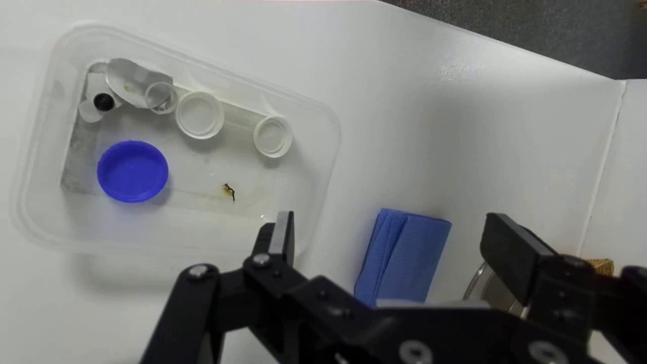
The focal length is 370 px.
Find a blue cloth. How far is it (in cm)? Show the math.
Position in the image: (410, 235)
Edges: (389, 299), (416, 214)
Size in the image = √((416 - 389)² + (299 - 214)²) = 89 px
True size ≈ 9.5 cm
Distance from the camera = focal length · true size / size in the image = 370 · 9.5 / 89 = 39.5 cm
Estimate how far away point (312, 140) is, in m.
0.318
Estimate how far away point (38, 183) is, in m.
0.219
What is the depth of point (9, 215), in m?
0.215
